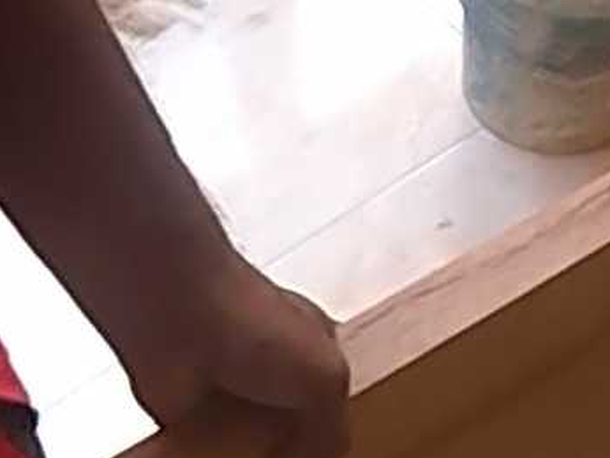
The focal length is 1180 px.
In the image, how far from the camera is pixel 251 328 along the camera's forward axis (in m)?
0.508

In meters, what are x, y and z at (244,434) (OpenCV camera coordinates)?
(-0.027, 0.093, 0.542)

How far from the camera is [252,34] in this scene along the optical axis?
1752mm

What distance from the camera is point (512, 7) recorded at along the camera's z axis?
1.412 meters

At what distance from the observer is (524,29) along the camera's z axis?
1.431 metres

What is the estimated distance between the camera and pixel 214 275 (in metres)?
0.505

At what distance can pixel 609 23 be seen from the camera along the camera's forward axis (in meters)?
1.377

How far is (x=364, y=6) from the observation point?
1.851 m

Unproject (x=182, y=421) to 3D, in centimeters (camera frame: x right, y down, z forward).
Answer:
(-5.4, 8.7, 54.0)

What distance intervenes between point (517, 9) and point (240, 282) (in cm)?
98.9

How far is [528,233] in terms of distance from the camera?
1.992 ft

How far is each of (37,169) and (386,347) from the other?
186 mm

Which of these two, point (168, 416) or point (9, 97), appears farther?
point (168, 416)

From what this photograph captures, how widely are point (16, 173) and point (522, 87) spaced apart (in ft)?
3.589

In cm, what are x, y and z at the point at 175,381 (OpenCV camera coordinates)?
(-5.6, 6.6, 52.4)

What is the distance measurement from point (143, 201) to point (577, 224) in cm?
23.8

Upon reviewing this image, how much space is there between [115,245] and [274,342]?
0.255 ft

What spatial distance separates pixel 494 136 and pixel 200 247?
1196 mm

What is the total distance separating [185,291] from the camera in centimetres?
50.7
